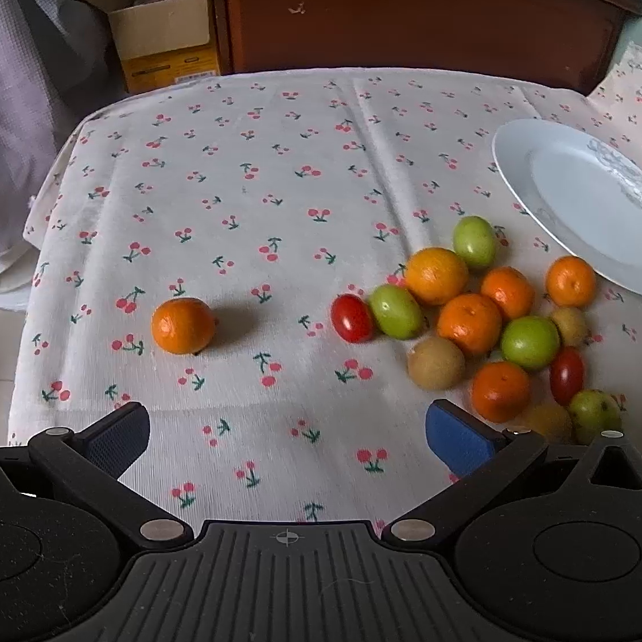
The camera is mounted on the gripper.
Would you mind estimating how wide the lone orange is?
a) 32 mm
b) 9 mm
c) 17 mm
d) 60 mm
a) 32 mm
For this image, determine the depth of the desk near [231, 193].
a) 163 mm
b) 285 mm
b) 285 mm
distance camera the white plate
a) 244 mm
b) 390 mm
a) 244 mm
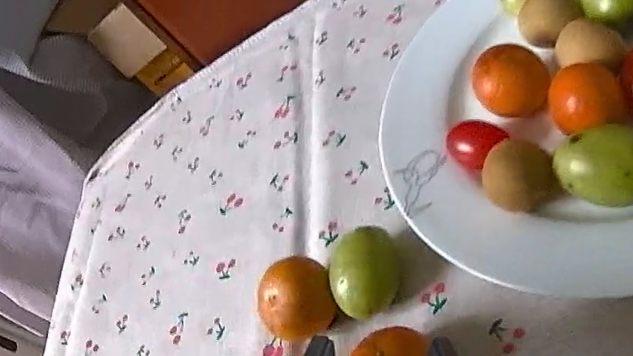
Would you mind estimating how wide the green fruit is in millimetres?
29 mm
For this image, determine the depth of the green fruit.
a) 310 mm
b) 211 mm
b) 211 mm
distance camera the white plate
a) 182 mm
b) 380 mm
a) 182 mm
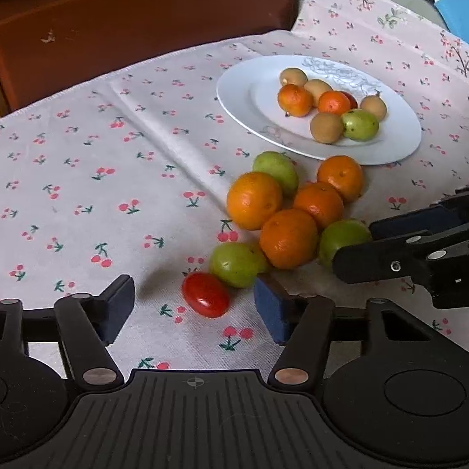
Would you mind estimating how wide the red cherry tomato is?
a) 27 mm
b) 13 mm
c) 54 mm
a) 27 mm
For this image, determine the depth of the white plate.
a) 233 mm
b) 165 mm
a) 233 mm
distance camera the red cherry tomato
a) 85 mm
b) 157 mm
b) 157 mm
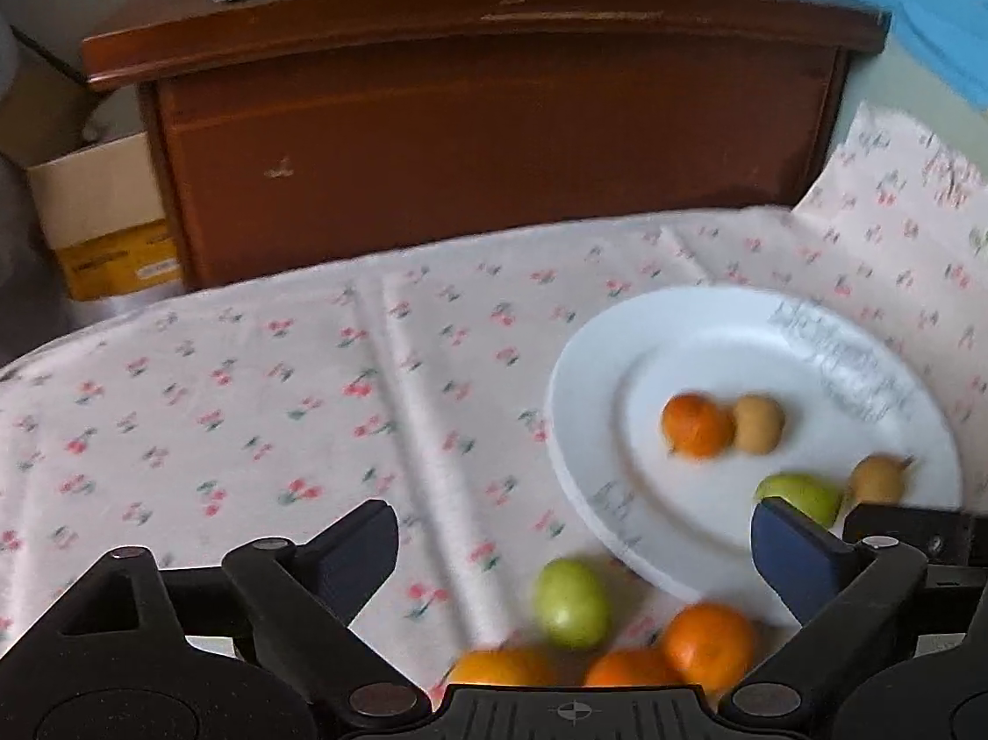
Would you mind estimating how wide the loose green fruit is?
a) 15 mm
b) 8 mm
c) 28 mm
c) 28 mm
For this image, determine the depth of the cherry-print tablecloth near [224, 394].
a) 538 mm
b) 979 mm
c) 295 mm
c) 295 mm
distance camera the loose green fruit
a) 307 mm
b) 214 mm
b) 214 mm
